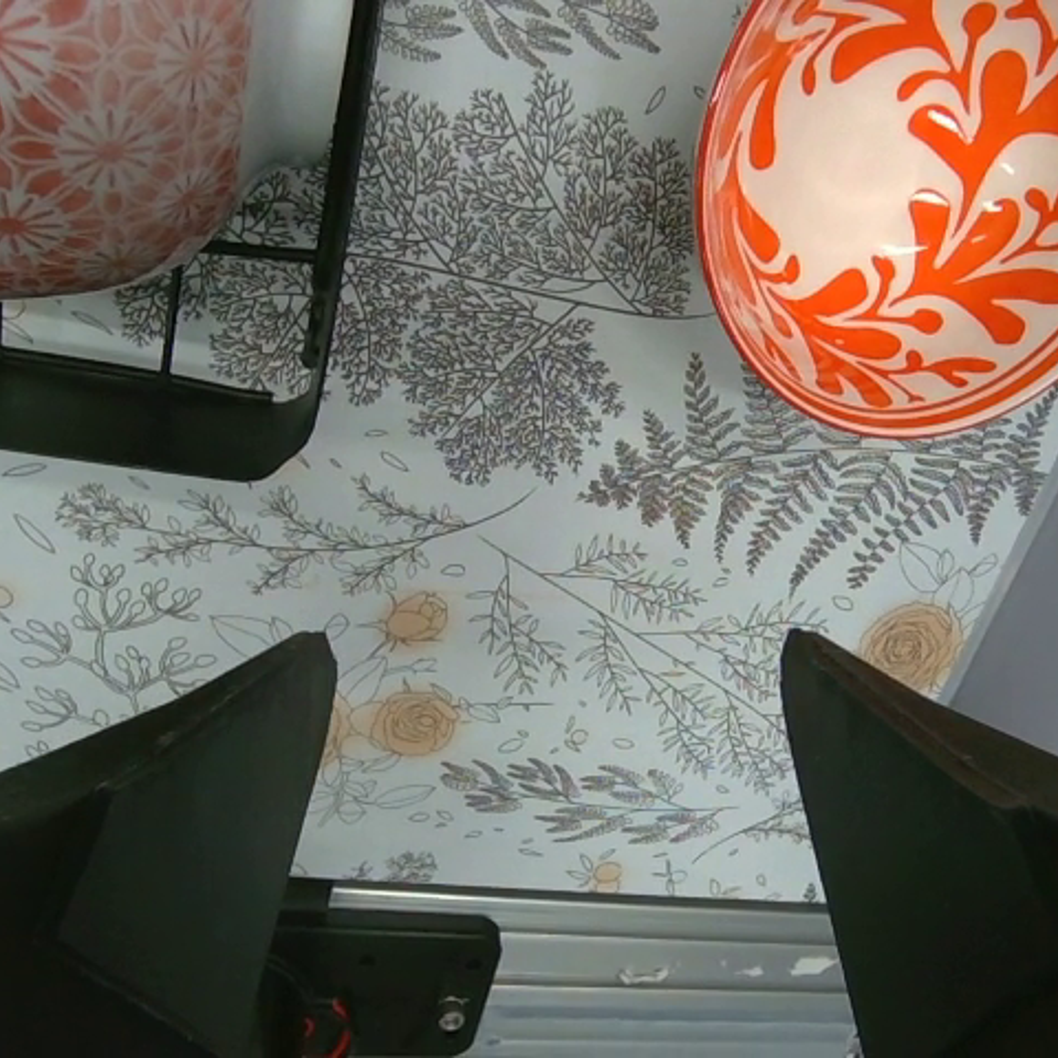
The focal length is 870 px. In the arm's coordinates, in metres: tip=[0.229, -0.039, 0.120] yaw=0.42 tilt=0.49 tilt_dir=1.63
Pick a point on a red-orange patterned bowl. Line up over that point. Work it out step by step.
Red-orange patterned bowl: at (946, 186)
Where the gripper would land: (489, 452)
Gap right in the picture ≈ 0.118 m
Gap up in the picture ≈ 0.071 m
Picture right, in the arm's axes = (cos(yaw), sin(yaw)) = (cos(0.42), sin(0.42)) = (0.913, 0.408)
Picture up, in the arm's axes = (-sin(yaw), cos(yaw)) = (-0.408, 0.913)
Move = gap right × picture right + gap up × picture up = 0.118 × (0.913, 0.408) + 0.071 × (-0.408, 0.913) = (0.079, 0.113) m
Goal = tip + move = (0.229, -0.039) + (0.079, 0.113) = (0.308, 0.074) m
Length of the move = √(0.079² + 0.113²) = 0.138 m
Already lined up (within 0.02 m)? 0.138 ≥ 0.02, so no
